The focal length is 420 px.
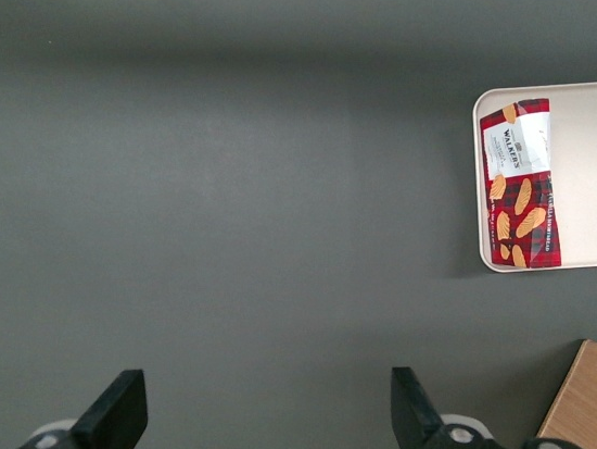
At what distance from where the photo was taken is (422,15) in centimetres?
62.1

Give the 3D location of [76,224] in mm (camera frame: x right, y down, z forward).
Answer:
(-335, 0, 632)

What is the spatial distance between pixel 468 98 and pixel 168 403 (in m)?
0.641

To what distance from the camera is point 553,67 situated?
61.8 cm

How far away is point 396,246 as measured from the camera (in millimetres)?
625

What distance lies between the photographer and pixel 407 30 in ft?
2.038

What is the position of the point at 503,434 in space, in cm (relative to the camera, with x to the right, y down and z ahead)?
(31.0, 31.8, 62.5)

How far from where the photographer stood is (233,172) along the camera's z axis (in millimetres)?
627

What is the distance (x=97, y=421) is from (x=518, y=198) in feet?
1.863

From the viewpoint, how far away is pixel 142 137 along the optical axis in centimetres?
62.9

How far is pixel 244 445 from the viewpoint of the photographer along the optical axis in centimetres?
63.2

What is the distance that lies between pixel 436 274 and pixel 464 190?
0.130m

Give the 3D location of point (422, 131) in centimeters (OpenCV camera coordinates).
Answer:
(18.3, -13.7, 62.3)

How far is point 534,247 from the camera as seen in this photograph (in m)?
0.522

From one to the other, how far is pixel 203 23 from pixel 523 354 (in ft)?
2.247

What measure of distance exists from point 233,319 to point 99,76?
1.356ft

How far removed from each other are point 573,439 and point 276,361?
1.374ft

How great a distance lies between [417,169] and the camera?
2.045 feet
